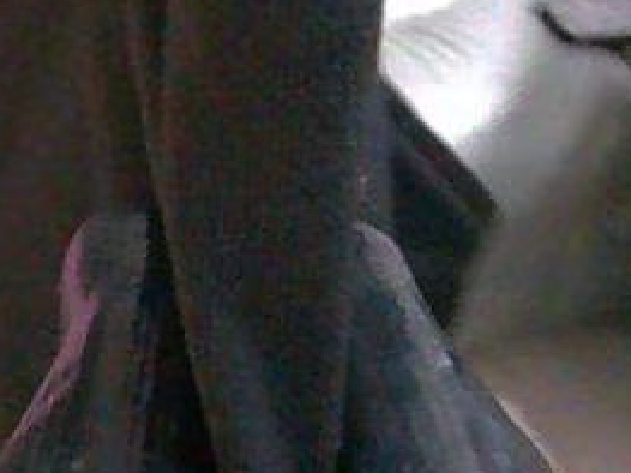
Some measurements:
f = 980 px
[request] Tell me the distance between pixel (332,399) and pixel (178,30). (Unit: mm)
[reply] ~25mm
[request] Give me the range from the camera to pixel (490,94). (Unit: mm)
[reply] ~896mm
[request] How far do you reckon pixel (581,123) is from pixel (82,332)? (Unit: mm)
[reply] ~899mm
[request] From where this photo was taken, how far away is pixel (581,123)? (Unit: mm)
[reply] ~922mm
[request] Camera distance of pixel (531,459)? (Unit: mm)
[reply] ~66mm
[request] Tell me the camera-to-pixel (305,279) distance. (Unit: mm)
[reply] ~60mm
